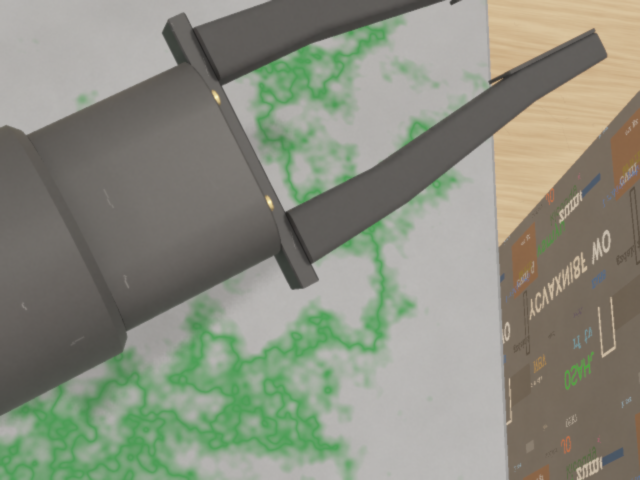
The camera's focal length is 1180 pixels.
Q: Order pixel (x=117, y=139) and pixel (x=110, y=467) by distance to the camera: which is closest?
A: pixel (x=117, y=139)
Q: How far apart are pixel (x=114, y=325) and pixel (x=2, y=295) in real space, point to point? Answer in cm. Number only.
A: 3.3
Q: Is pixel (x=114, y=325) more in the foreground than pixel (x=134, y=83)? (Y/N)
A: Y
Q: What is the distance between the camera and pixel (x=2, y=295)? Answer in cm. Number only.
A: 30.4
